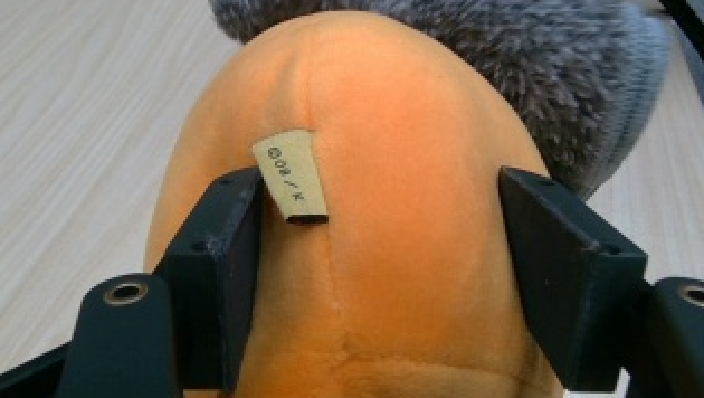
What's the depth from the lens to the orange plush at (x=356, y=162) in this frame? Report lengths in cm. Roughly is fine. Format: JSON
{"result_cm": 8}
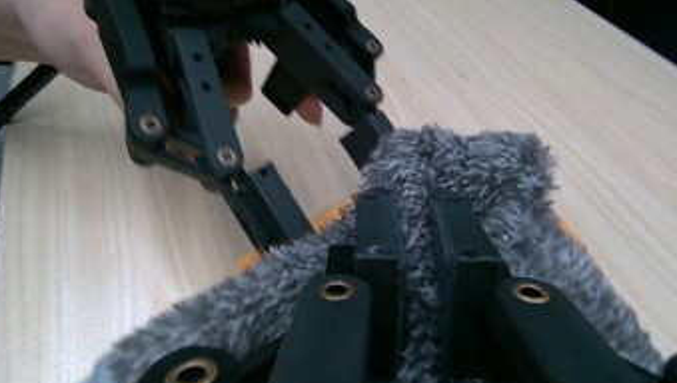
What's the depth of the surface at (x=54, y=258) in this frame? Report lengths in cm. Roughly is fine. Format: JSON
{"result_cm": 23}
